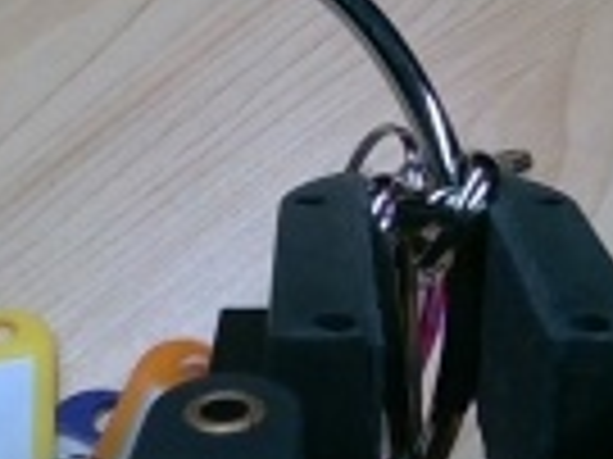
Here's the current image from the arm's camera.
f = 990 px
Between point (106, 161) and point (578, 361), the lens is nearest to point (578, 361).
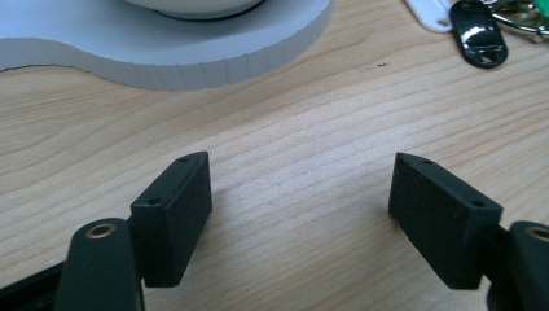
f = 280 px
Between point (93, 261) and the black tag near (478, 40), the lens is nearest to point (93, 261).
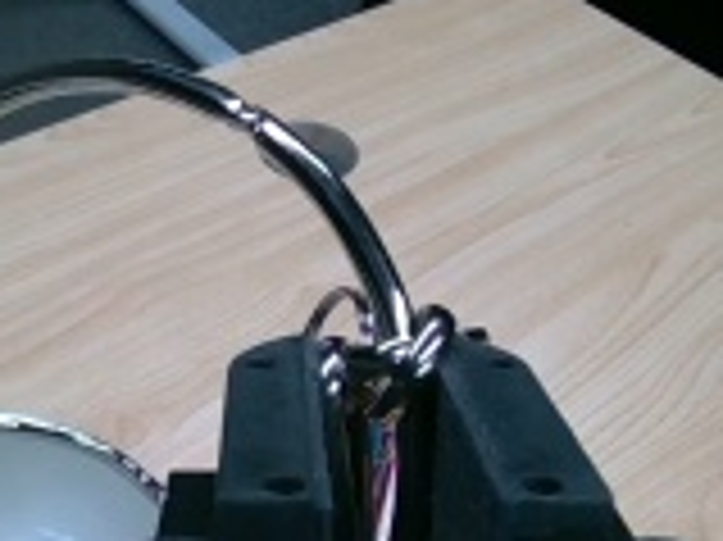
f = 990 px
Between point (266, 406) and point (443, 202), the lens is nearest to point (266, 406).
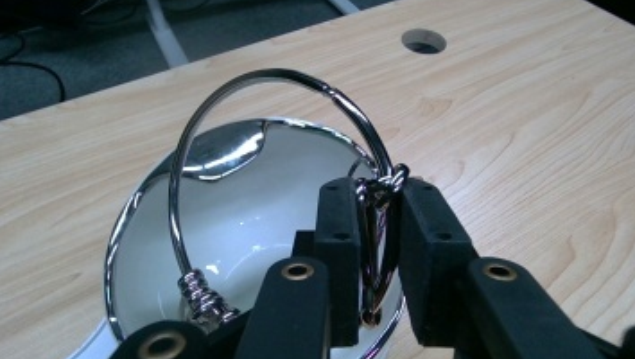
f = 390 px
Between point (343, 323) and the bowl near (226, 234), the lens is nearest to point (343, 323).
